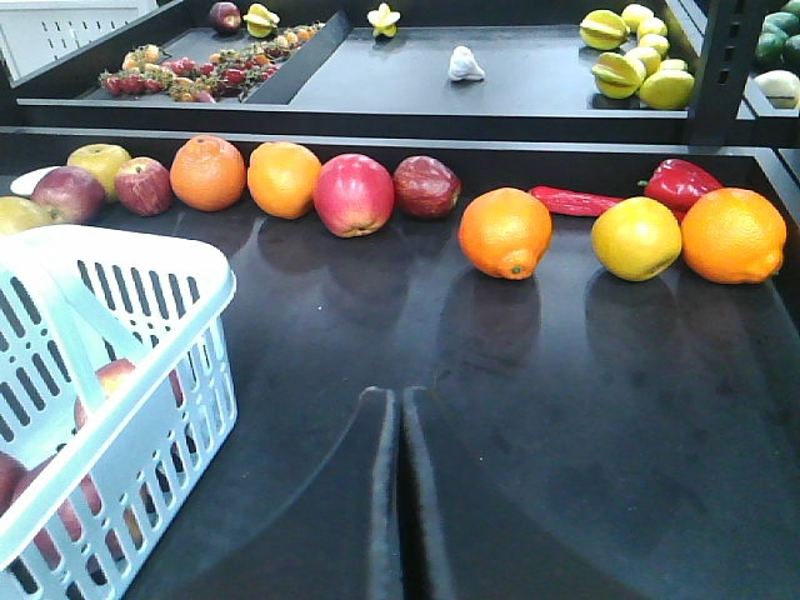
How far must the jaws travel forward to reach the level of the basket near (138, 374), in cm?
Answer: About 20.0 cm
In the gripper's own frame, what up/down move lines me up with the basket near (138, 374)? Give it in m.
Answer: 0.100 m down
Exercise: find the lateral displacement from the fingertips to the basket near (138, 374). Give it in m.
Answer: 0.143 m to the left
